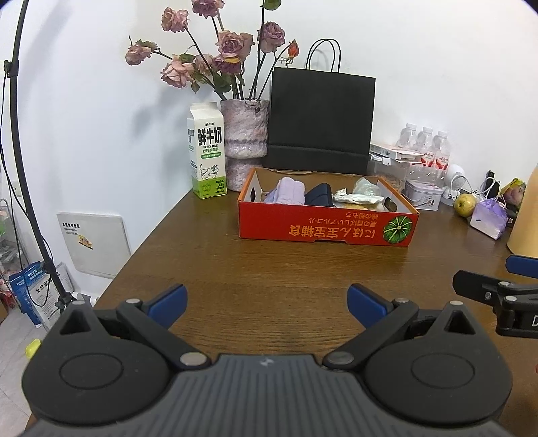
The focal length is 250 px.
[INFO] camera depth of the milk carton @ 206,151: 55.1 centimeters
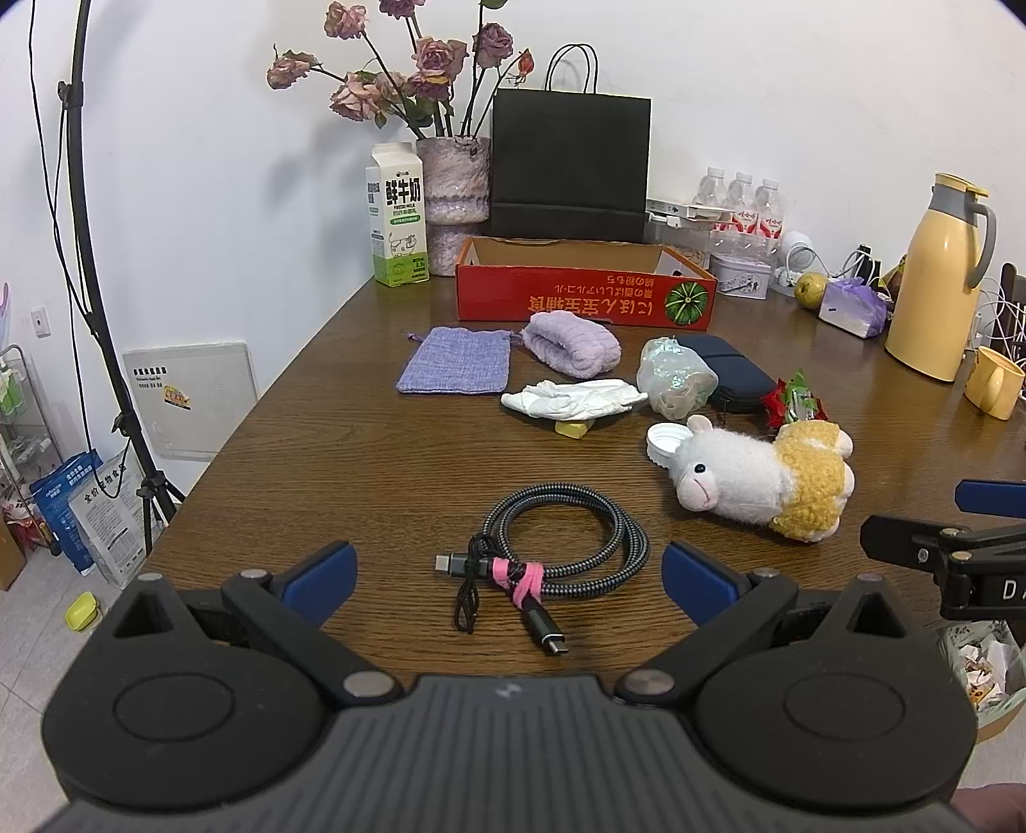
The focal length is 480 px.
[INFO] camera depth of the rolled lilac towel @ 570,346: 41.9 centimeters
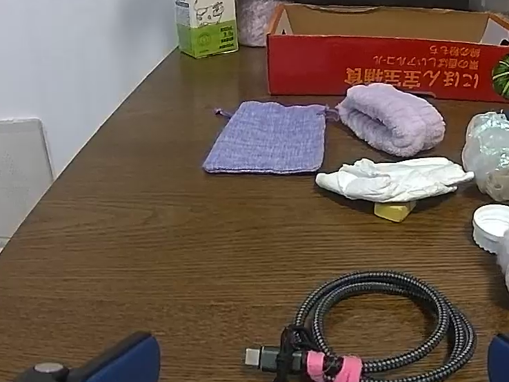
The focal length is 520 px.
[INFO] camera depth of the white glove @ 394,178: 36.3 centimeters
